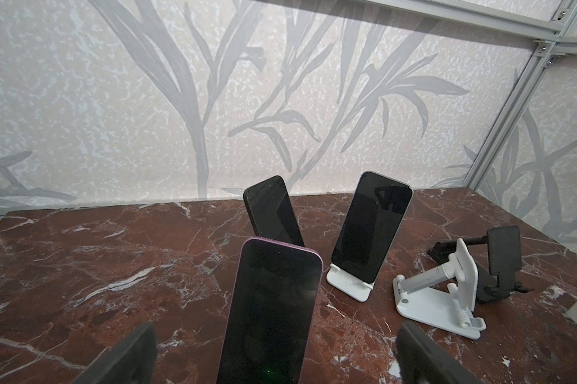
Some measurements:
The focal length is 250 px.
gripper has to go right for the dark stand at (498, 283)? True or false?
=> true
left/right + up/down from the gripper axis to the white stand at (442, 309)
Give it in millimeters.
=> 245 millimeters to the right / 216 millimeters down
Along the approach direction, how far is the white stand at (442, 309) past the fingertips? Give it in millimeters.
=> about 190 millimeters
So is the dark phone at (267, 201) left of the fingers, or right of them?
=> left
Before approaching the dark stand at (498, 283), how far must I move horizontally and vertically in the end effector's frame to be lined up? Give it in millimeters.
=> 341 millimeters to the right / 194 millimeters down
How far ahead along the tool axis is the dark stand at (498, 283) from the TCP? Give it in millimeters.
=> about 217 millimeters
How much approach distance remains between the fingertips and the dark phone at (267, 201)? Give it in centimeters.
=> about 20.7 centimeters
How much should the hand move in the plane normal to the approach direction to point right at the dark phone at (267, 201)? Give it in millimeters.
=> 11 millimeters to the left / 55 millimeters down
